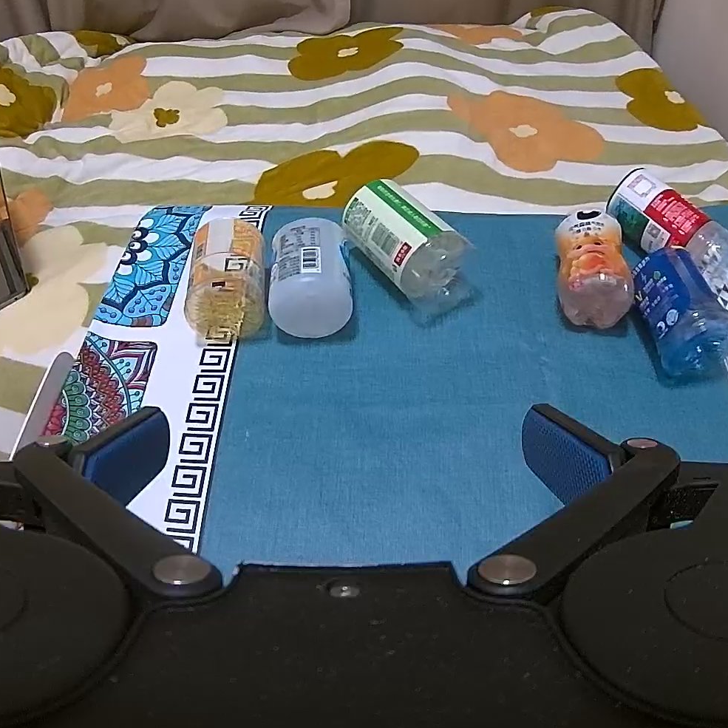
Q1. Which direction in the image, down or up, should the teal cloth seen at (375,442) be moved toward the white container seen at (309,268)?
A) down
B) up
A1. B)

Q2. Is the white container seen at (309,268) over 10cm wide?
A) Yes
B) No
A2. B)

